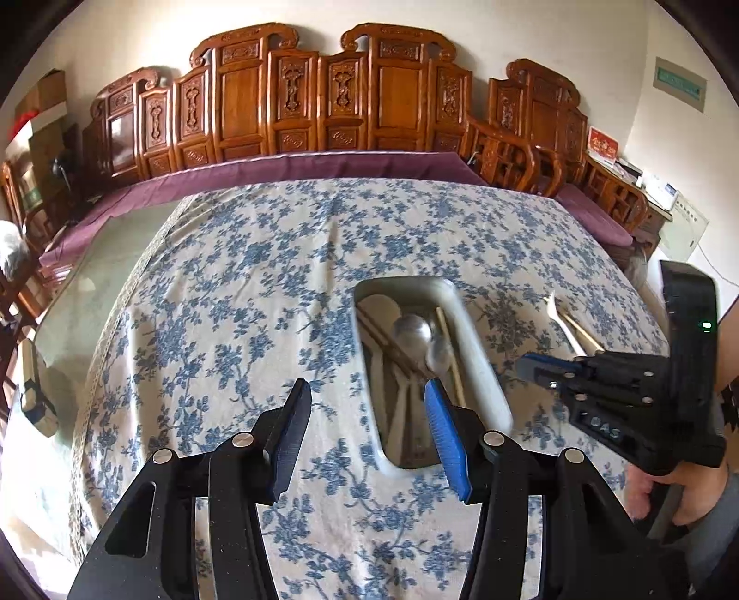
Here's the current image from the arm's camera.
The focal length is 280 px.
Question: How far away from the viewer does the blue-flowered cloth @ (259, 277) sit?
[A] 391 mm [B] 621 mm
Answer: A

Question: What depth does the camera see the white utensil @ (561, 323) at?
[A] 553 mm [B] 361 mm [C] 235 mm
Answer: B

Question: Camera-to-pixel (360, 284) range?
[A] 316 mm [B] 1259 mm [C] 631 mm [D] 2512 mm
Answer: A

